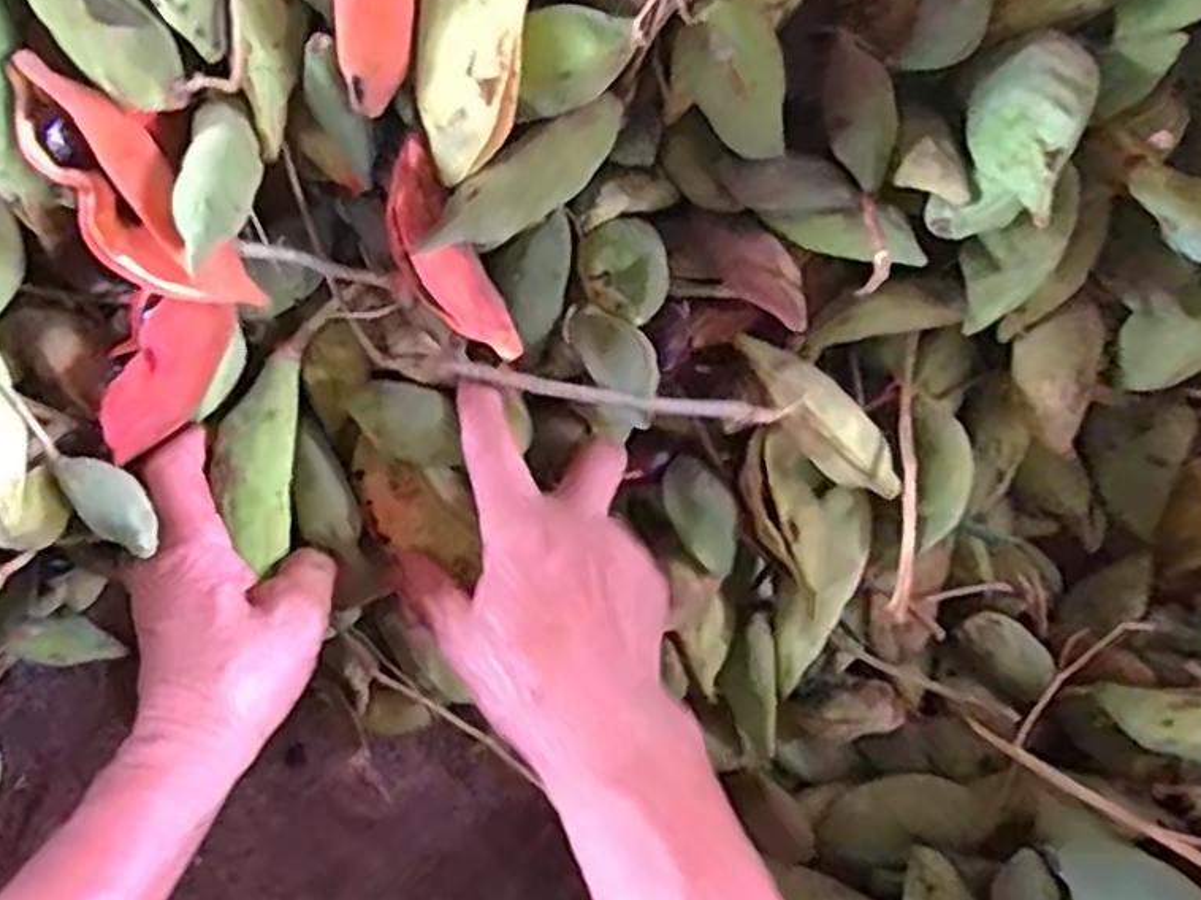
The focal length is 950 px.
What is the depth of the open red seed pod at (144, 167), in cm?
34.1
